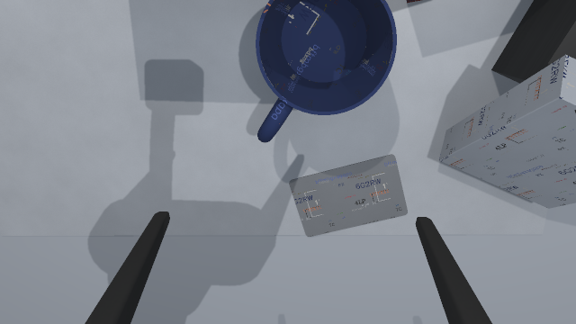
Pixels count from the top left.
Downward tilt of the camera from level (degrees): 69
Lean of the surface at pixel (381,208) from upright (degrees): 90
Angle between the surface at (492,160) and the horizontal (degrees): 50
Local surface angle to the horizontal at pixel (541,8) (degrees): 90
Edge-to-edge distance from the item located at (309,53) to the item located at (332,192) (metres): 0.057
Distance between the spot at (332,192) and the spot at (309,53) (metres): 0.110
